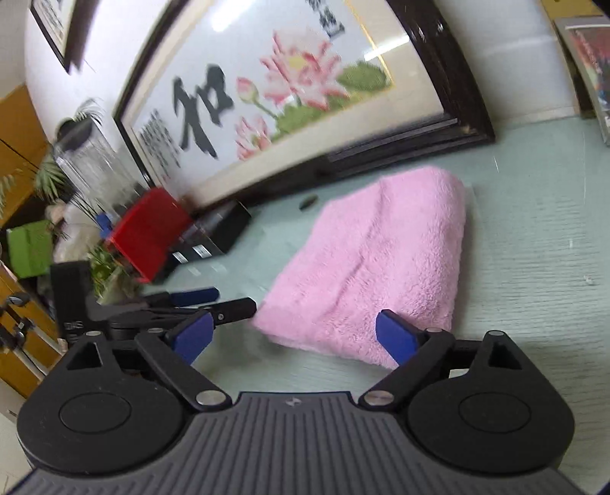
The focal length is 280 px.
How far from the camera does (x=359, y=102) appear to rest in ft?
1.063

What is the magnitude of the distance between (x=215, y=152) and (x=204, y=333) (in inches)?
19.69

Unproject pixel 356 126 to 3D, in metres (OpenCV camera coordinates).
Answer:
(0.081, -0.163, 0.349)

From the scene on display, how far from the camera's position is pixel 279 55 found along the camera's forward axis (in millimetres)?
340

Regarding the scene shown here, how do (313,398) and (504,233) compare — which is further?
(504,233)

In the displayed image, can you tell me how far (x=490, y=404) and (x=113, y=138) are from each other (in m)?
1.045

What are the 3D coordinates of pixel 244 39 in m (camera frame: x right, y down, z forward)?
(-0.079, -0.325, 0.347)

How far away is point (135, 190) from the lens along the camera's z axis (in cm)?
59.7

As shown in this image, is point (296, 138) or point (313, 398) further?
point (296, 138)

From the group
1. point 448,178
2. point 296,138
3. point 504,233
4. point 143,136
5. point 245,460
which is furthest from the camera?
point 143,136

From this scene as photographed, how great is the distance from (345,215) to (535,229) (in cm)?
18.0

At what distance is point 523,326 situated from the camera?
125mm

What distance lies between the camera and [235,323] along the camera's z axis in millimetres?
317

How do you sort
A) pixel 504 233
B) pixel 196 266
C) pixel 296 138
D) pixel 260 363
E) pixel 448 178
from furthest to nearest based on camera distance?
pixel 196 266 → pixel 296 138 → pixel 260 363 → pixel 448 178 → pixel 504 233

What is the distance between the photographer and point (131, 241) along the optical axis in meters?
0.552

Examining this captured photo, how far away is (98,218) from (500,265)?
1095 millimetres

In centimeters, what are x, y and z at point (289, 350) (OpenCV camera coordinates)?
(-0.6, 8.8, 23.7)

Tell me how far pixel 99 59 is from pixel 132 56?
198 millimetres

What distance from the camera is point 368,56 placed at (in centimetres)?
27.7

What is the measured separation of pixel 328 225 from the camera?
28.9 cm

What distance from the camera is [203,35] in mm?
376

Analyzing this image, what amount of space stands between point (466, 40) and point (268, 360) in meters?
0.435

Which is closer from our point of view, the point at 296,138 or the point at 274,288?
the point at 274,288
